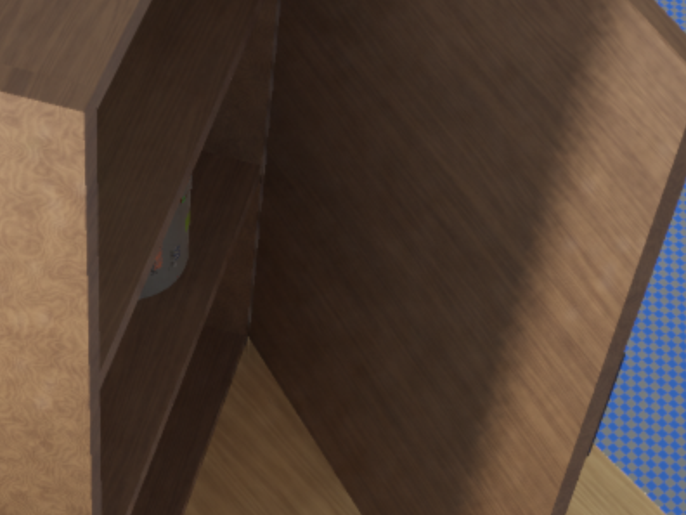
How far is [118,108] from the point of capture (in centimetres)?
105.8

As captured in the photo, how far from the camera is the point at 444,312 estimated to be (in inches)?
45.11

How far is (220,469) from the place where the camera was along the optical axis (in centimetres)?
143.1

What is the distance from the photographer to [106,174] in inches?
40.33

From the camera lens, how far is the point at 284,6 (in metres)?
1.205

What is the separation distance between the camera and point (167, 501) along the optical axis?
54.70 inches

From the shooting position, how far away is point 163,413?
1.183m

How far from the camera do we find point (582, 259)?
3.160 ft
